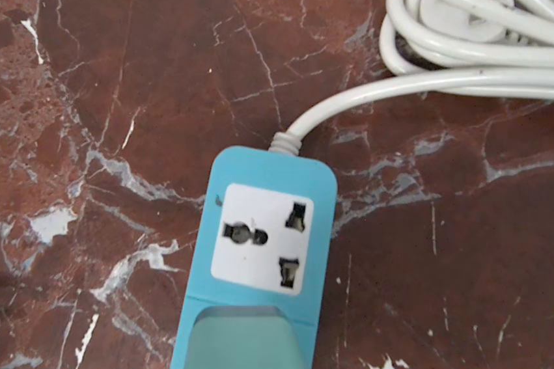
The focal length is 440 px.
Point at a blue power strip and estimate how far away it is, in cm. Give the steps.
Position in the image: (267, 263)
Edge pixels: (192, 263), (323, 287)
Apparent size = √((323 − 192)² + (287 − 263)²) = 133 px
Real size ≈ 4.9 cm
Depth = focal length × real size ÷ apparent size = 440 × 4.9 ÷ 133 = 16.2 cm
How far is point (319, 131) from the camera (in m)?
0.203
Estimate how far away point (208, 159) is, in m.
0.205
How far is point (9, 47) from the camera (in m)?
0.230
